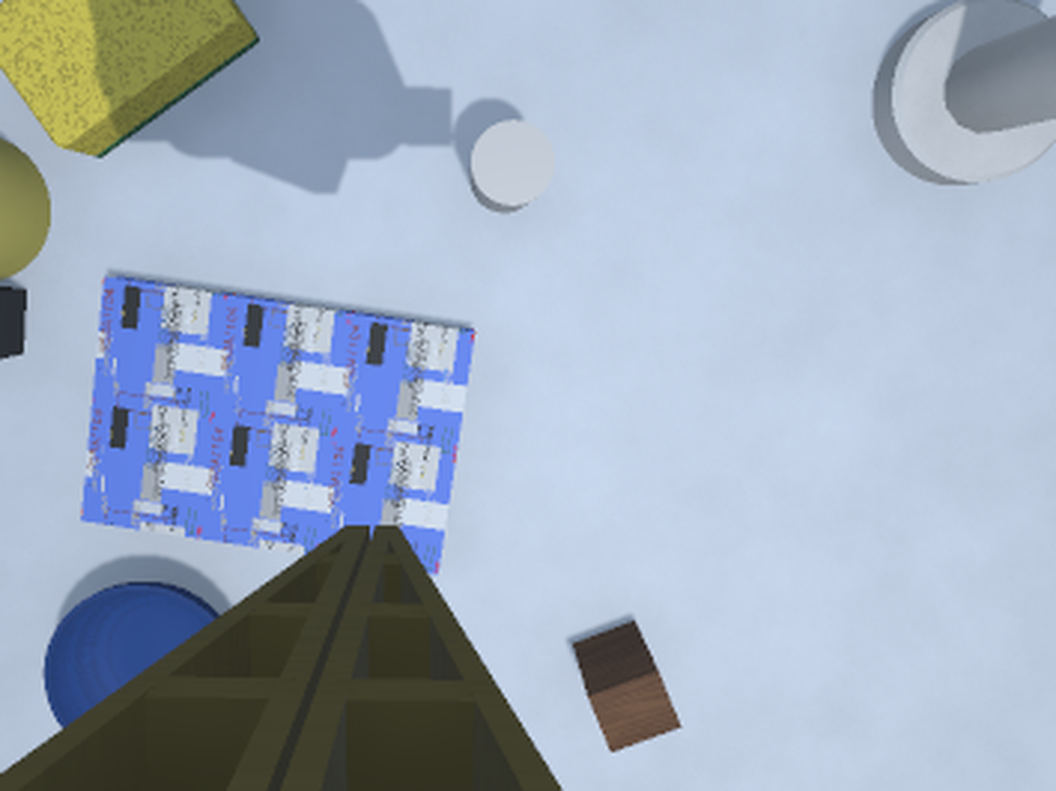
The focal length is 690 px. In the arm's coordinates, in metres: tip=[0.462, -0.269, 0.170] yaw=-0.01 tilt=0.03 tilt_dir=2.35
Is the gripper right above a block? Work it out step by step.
Block: at (624, 688)
Spot straight below the gripper: (436, 344)
Error right in the picture ≈ 0.099 m
Error up in the picture ≈ -0.168 m
Picture right, in the arm's axes = (cos(yaw), sin(yaw)) = (cos(-0.01), sin(-0.01)) = (1.000, -0.010)
Picture up, in the arm's axes = (-sin(yaw), cos(yaw)) = (0.010, 1.000)
Move = error right × picture right + error up × picture up = 0.099 × (1.000, -0.010) + (-0.168) × (0.010, 1.000) = (0.097, -0.169) m
Goal = tip + move = (0.462, -0.269) + (0.097, -0.169) = (0.559, -0.438) m
Length of the move = √(0.097² + (-0.169)²) = 0.195 m
Lined up (within 0.02 m)? 0.195 ≥ 0.02, so no
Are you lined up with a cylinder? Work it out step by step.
Cylinder: at (511, 165)
Spot straight below the gripper: (436, 344)
Error right in the picture ≈ 0.034 m
Error up in the picture ≈ 0.087 m
Picture right, in the arm's axes = (cos(yaw), sin(yaw)) = (cos(-0.01), sin(-0.01)) = (1.000, -0.010)
Picture up, in the arm's axes = (-sin(yaw), cos(yaw)) = (0.010, 1.000)
Move = error right × picture right + error up × picture up = 0.034 × (1.000, -0.010) + 0.087 × (0.010, 1.000) = (0.035, 0.087) m
Goal = tip + move = (0.462, -0.269) + (0.035, 0.087) = (0.497, -0.182) m
Length of the move = √(0.035² + 0.087²) = 0.094 m
Lined up (within 0.02 m)? 0.094 ≥ 0.02, so no
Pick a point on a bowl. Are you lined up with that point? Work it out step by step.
Bowl: at (117, 640)
Spot straight below the gripper: (436, 344)
Error right in the picture ≈ -0.181 m
Error up in the picture ≈ -0.176 m
Picture right, in the arm's axes = (cos(yaw), sin(yaw)) = (cos(-0.01), sin(-0.01)) = (1.000, -0.010)
Picture up, in the arm's axes = (-sin(yaw), cos(yaw)) = (0.010, 1.000)
Move = error right × picture right + error up × picture up = -0.181 × (1.000, -0.010) + (-0.176) × (0.010, 1.000) = (-0.183, -0.174) m
Goal = tip + move = (0.462, -0.269) + (-0.183, -0.174) = (0.279, -0.443) m
Length of the move = √((-0.183)² + (-0.174)²) = 0.253 m
Lined up (within 0.02 m)? 0.253 ≥ 0.02, so no
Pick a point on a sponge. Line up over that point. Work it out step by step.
Sponge: at (117, 31)
Spot straight below the gripper: (436, 344)
Error right in the picture ≈ -0.153 m
Error up in the picture ≈ 0.150 m
Picture right, in the arm's axes = (cos(yaw), sin(yaw)) = (cos(-0.01), sin(-0.01)) = (1.000, -0.010)
Picture up, in the arm's axes = (-sin(yaw), cos(yaw)) = (0.010, 1.000)
Move = error right × picture right + error up × picture up = -0.153 × (1.000, -0.010) + 0.150 × (0.010, 1.000) = (-0.151, 0.152) m
Goal = tip + move = (0.462, -0.269) + (-0.151, 0.152) = (0.311, -0.117) m
Length of the move = √((-0.151)² + 0.152²) = 0.214 m
Already lined up (within 0.02 m)? 0.214 ≥ 0.02, so no
